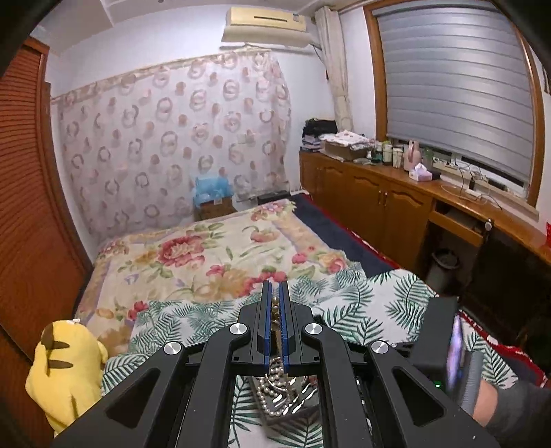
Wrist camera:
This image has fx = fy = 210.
**Question:** Point (152, 311) vs point (181, 356): is the first one farther from the camera?
**Answer:** yep

**Question:** Report the depth value at point (238, 195). (Unit: cm)
**Answer:** The depth is 211.0 centimetres.

**Question:** How far is point (152, 311) away from point (184, 246)? (Unit: cm)
**Answer:** approx 52.7 centimetres

**Question:** depth from camera for point (336, 281)
(Unit: cm)
**Answer:** Roughly 76.7 centimetres.

**Question:** Give the depth of point (302, 223) relative to the camera. (Unit: cm)
**Answer:** 125.4 centimetres or so.

**Question:** the depth at point (299, 173)? (Unit: cm)
**Answer:** Roughly 231.9 centimetres.

**Question:** Point (184, 246) is how far from the camera? (Unit: cm)
**Answer:** About 110.3 centimetres from the camera.

